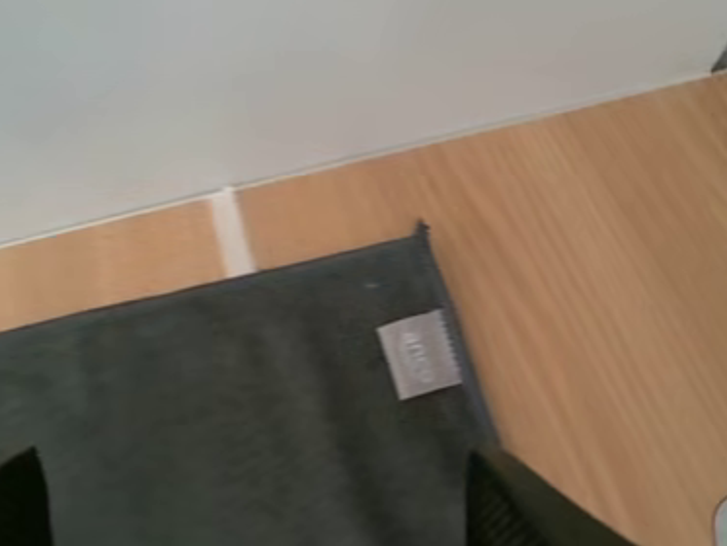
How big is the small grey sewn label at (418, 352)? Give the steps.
Real size ≈ 2.9 cm
Opposite edges: (409, 319), (430, 390)
Size in the image = √((430 - 409)² + (390 - 319)²) = 74 px
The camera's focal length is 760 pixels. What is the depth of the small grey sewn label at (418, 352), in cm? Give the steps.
Distance from the camera = focal length × real size / size in the image = 760 × 2.9 / 74 = 29.8 cm
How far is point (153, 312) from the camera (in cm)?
29.5
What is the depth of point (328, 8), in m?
0.259
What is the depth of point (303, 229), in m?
0.314
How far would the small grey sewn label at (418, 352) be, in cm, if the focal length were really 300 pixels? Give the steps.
Distance from the camera = focal length × real size / size in the image = 300 × 2.9 / 74 = 11.8 cm
